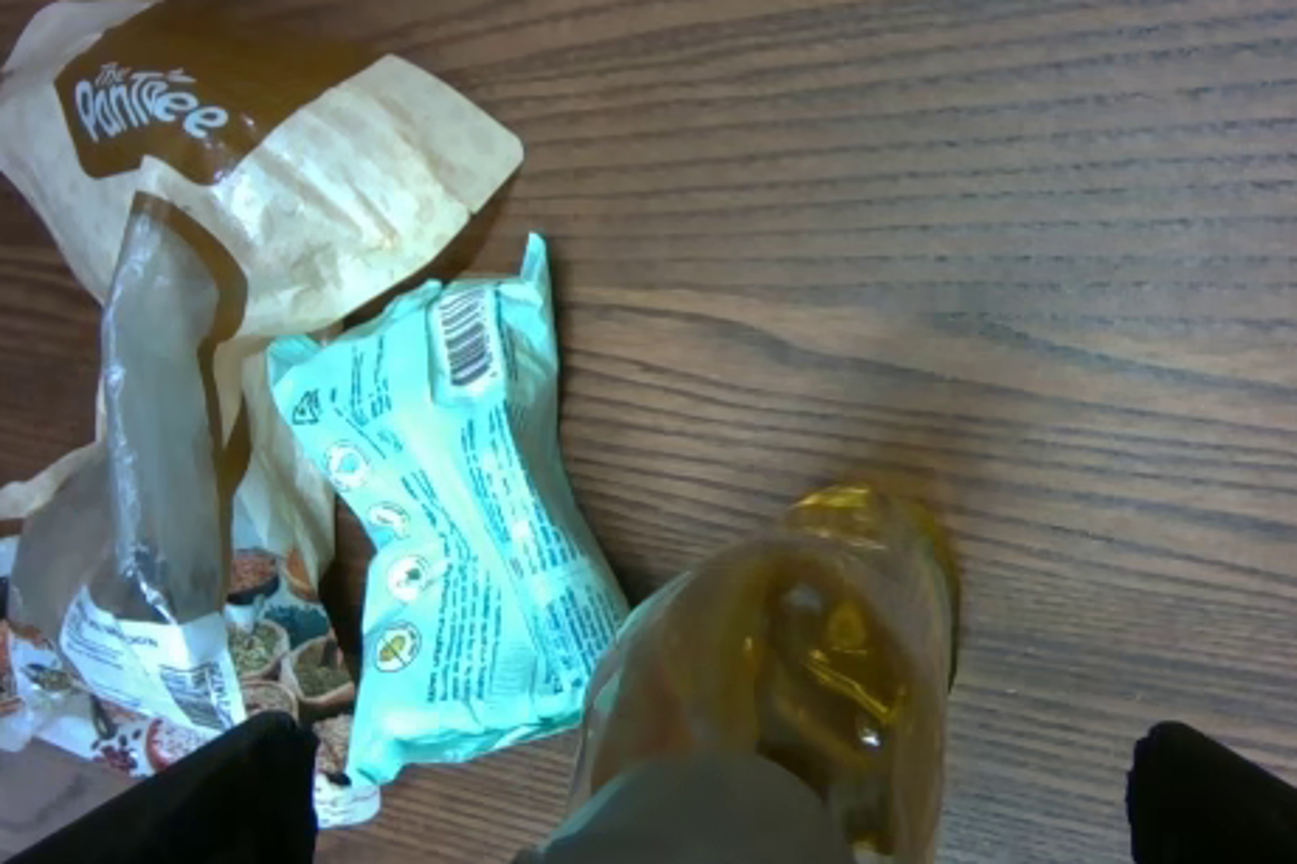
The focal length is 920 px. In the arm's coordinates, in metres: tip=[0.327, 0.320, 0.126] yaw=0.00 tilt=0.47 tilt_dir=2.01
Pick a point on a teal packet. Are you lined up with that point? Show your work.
Teal packet: at (420, 406)
Going straight down, the gripper lands at: (744, 767)
Gap right in the image ~ -0.100 m
Gap up in the image ~ 0.039 m
Image right, in the arm's axes = (cos(yaw), sin(yaw)) = (cos(0.00), sin(0.00)) = (1.000, 0.000)
Image up, in the arm's axes = (-sin(yaw), cos(yaw)) = (0.000, 1.000)
Move = gap right * image right + gap up * image up = -0.100 * (1.000, 0.000) + 0.039 * (0.000, 1.000) = (-0.100, 0.039) m
Goal = tip + move = (0.327, 0.320) + (-0.100, 0.039) = (0.227, 0.359) m
Length of the move = sqrt((-0.100)**2 + 0.039**2) = 0.107 m
Lined up (within 0.02 m)? 0.107 >= 0.02, so no
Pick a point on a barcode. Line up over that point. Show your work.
Barcode: at (462, 310)
Going straight down, the gripper lands at: (744, 767)
Gap right in the image ~ -0.095 m
Gap up in the image ~ 0.063 m
Image right, in the arm's axes = (cos(yaw), sin(yaw)) = (cos(0.00), sin(0.00)) = (1.000, 0.000)
Image up, in the arm's axes = (-sin(yaw), cos(yaw)) = (0.000, 1.000)
Move = gap right * image right + gap up * image up = -0.095 * (1.000, 0.000) + 0.063 * (0.000, 1.000) = (-0.095, 0.063) m
Goal = tip + move = (0.327, 0.320) + (-0.095, 0.063) = (0.232, 0.383) m
Length of the move = sqrt((-0.095)**2 + 0.063**2) = 0.114 m
Lined up before moving (within 0.02 m)? 0.114 >= 0.02, so no
